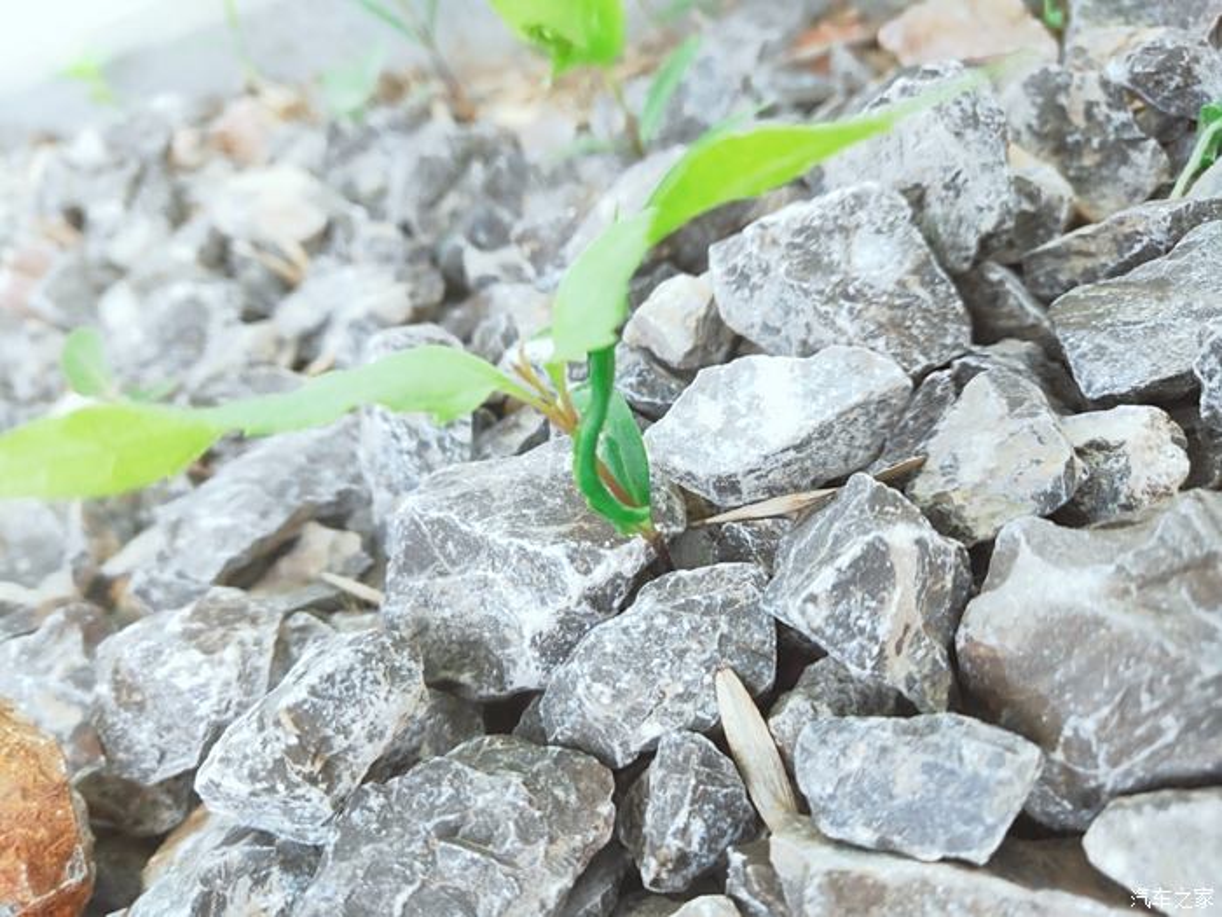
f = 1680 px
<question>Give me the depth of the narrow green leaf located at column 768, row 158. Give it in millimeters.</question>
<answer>221 millimetres</answer>
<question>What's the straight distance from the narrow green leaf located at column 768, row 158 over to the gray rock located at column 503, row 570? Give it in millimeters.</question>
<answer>86 millimetres</answer>
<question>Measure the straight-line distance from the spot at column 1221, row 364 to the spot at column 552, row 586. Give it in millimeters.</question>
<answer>108 millimetres</answer>
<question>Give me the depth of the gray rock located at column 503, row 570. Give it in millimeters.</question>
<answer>272 millimetres</answer>
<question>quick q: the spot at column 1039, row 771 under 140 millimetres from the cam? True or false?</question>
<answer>false</answer>
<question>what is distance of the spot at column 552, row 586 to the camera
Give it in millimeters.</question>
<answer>268 millimetres</answer>
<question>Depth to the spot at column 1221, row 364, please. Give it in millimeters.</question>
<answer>255 millimetres</answer>
